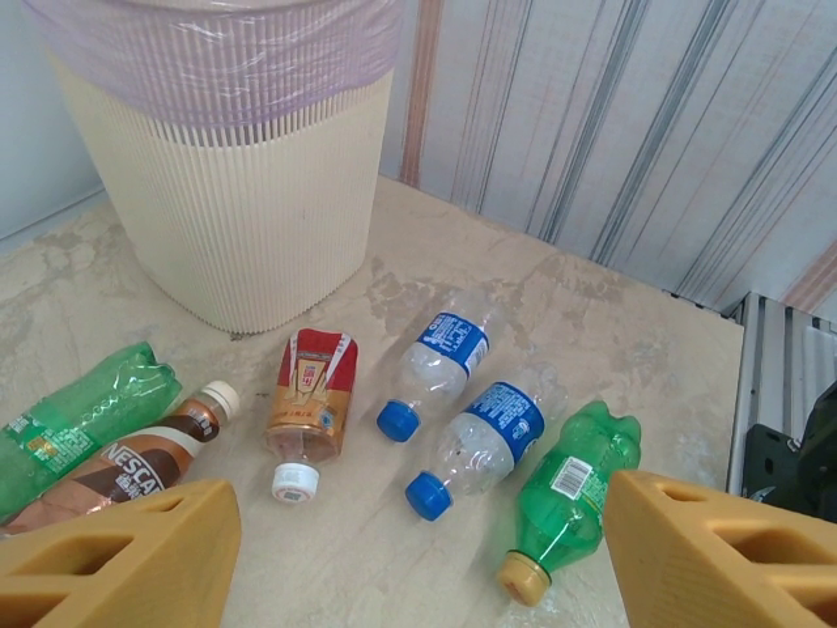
Could the gripper sweep through the whole left half of the photo and hit the green bottle seen at (563, 497)?
no

If the robot turns its camera a little to the right, does the brown Nescafe bottle seen at (144, 463) move toward the middle of the view?
no

Seen from the camera, which direction should I sweep my arm to get from the green bottle seen at (563, 497) over to the brown Nescafe bottle seen at (144, 463): right or left?
left

